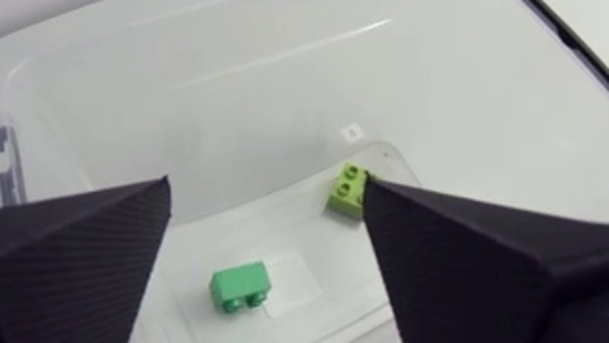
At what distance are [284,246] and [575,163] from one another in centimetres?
30.8

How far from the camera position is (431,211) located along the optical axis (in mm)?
76

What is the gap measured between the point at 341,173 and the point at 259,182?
62 millimetres

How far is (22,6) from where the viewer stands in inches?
14.34

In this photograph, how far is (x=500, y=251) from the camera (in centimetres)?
5.6

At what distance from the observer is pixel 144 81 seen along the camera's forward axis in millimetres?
188

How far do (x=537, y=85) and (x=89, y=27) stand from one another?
1.324ft

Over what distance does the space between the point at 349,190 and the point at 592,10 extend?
543mm

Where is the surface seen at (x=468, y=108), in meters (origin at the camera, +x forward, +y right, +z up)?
(0.406, 0.162, 0.056)

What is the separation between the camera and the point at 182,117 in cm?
22.0

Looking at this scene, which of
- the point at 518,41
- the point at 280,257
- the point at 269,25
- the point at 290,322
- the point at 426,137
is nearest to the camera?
the point at 269,25

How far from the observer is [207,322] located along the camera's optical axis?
281 mm

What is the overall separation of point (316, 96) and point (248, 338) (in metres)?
0.17

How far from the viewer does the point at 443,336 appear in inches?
2.89

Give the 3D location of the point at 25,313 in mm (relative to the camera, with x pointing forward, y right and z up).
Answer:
(49, -37, -22)

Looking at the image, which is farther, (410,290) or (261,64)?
(261,64)

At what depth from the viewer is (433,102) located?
15.90 inches

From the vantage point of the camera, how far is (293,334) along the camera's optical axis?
0.942ft

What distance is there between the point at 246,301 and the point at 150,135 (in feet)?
0.43

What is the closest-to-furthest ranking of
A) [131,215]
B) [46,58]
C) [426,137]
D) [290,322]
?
[131,215]
[46,58]
[290,322]
[426,137]

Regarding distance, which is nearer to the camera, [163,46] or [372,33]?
[163,46]

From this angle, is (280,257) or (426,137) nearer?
(280,257)

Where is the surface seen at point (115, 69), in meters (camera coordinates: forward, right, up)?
(0.175, -0.083, 0.042)
